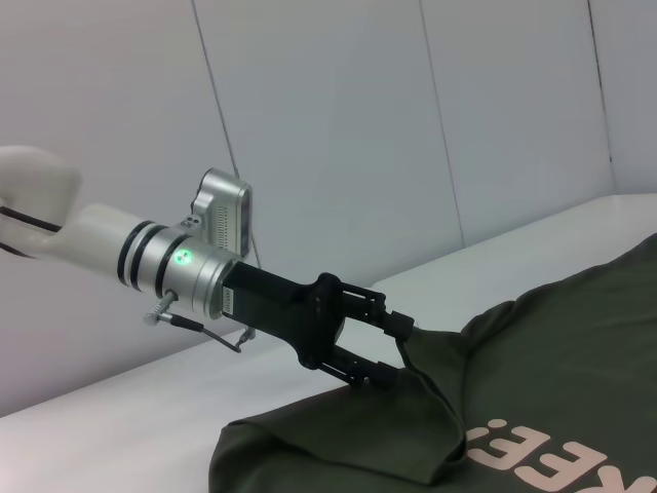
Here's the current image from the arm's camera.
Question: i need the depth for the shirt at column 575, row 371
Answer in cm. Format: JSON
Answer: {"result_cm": 51.9}

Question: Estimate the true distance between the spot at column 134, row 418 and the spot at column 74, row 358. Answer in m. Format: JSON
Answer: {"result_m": 0.222}

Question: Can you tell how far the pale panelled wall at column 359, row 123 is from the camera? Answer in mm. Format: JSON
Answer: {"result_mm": 1030}

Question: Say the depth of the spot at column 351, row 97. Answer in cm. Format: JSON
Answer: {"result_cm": 101.9}

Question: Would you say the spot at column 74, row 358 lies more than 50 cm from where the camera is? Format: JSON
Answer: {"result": true}

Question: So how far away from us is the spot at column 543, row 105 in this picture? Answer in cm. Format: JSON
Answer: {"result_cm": 121.8}

